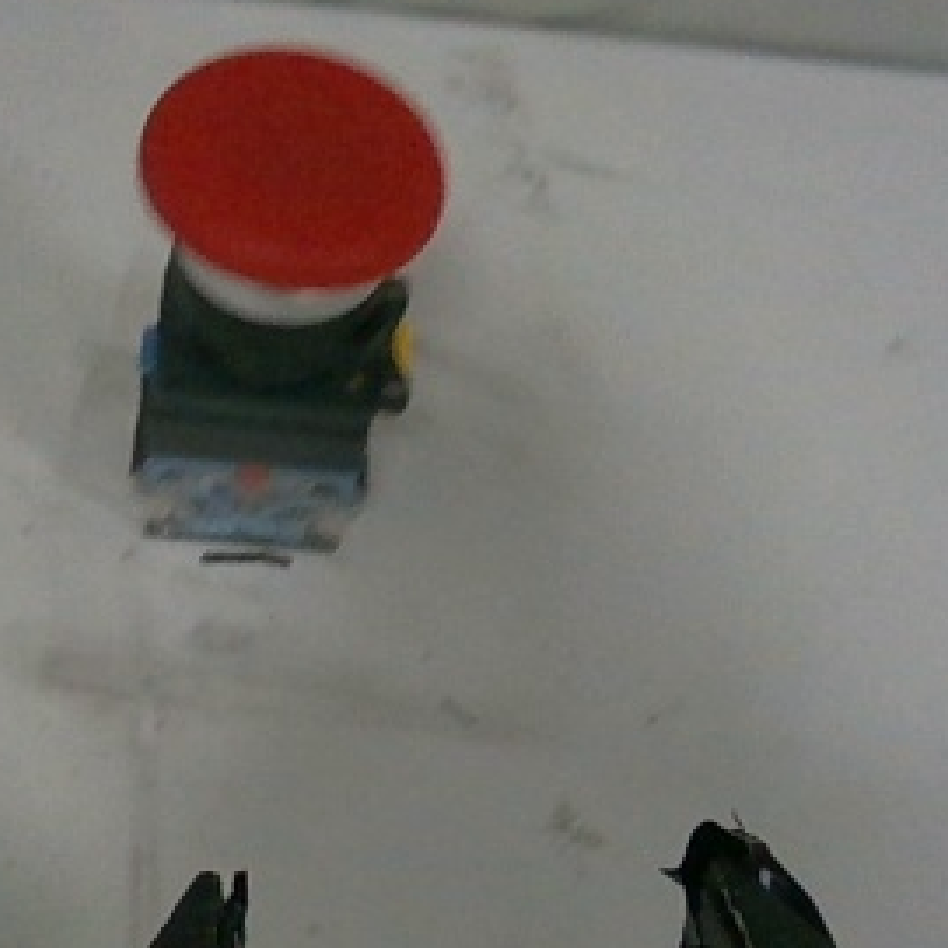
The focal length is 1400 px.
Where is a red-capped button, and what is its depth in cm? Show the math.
Position in the image: (292, 169)
Endpoints: (141, 169), (442, 169)
Span in the image = 442 - 141 = 301 px
Physical span ≈ 3.7 cm
Depth = focal length * physical span / span in the image = 1400 * 3.7 / 301 = 17.2 cm
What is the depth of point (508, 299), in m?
0.262
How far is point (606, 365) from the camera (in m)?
0.258
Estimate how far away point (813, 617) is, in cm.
23.8
